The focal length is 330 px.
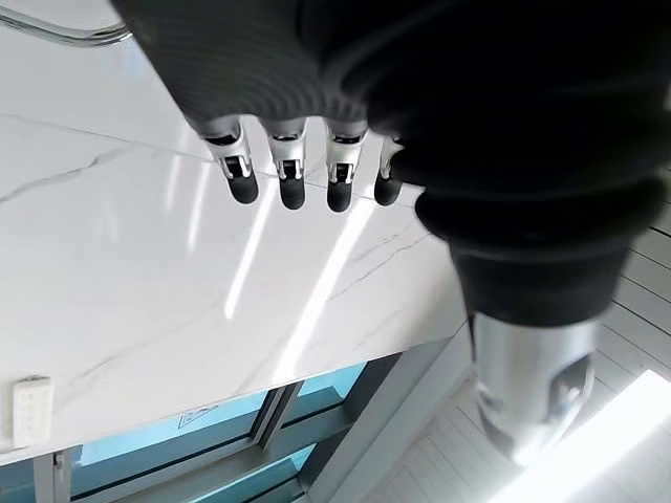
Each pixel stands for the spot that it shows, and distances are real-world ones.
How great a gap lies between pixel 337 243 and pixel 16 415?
82.7 centimetres

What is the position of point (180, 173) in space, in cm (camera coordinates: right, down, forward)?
(-29.4, -17.7, 59.3)

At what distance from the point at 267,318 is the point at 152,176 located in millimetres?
499

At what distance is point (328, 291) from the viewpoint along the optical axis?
1.041 meters

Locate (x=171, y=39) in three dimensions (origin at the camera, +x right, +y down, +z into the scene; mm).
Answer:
(-34, -46, 64)

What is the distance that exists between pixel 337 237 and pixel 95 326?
23.16 inches

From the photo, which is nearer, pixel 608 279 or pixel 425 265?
pixel 608 279

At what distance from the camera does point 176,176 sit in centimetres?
59.3

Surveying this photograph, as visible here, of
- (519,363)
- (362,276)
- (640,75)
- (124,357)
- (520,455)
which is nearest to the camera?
(640,75)

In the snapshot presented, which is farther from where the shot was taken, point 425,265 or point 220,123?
point 425,265

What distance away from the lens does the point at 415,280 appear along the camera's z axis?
131.4 cm

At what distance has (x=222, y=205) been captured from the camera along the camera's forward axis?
0.672 metres

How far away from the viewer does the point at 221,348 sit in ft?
3.039

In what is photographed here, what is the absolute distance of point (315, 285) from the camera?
980mm

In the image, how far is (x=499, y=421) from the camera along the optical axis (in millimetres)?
74

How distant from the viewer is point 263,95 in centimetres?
7.8

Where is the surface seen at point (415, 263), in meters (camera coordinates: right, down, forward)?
(0.274, -0.028, 1.232)

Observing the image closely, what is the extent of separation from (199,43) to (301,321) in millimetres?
1015

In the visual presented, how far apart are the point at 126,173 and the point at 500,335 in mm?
658

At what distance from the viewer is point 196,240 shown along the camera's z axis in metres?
0.691

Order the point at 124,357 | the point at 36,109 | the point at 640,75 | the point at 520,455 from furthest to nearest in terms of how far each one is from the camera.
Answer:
the point at 124,357, the point at 36,109, the point at 520,455, the point at 640,75

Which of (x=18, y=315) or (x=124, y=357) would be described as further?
(x=124, y=357)

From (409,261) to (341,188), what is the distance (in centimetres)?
104.4
